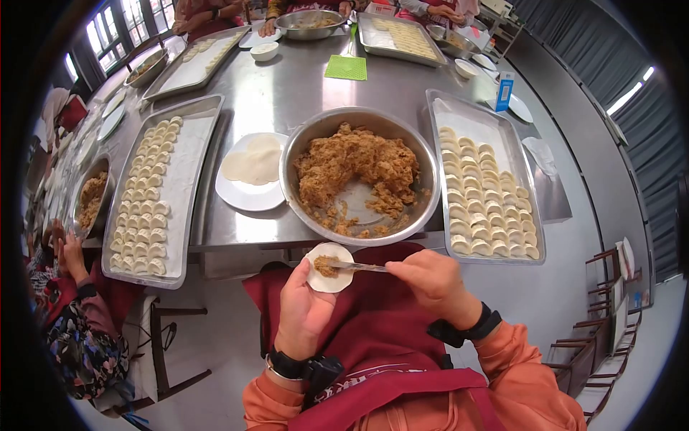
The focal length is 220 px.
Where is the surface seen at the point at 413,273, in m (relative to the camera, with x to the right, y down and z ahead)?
(0.066, 0.059, 0.251)

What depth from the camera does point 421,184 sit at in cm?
41.2

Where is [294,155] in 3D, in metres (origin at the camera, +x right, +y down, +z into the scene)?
(-0.112, -0.121, 0.366)

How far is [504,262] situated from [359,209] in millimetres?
330

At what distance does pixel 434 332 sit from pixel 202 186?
1.795 feet

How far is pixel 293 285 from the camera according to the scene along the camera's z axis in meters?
0.267

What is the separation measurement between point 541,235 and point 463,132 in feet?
1.187

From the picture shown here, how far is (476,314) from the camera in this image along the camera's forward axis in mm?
257

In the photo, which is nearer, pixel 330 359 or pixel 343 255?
pixel 330 359

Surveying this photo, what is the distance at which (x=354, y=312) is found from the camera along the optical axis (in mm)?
440

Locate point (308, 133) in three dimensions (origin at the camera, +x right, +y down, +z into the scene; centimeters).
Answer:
(-9.2, -17.0, 38.3)

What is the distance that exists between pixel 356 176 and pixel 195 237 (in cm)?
37.6

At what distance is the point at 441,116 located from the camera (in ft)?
1.761

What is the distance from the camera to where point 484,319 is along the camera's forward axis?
0.255 metres

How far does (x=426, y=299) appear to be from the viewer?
255 millimetres

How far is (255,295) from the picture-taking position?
424 mm

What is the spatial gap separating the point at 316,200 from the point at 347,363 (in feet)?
0.977

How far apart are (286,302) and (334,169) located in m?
0.239

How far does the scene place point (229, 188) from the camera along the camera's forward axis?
379 mm
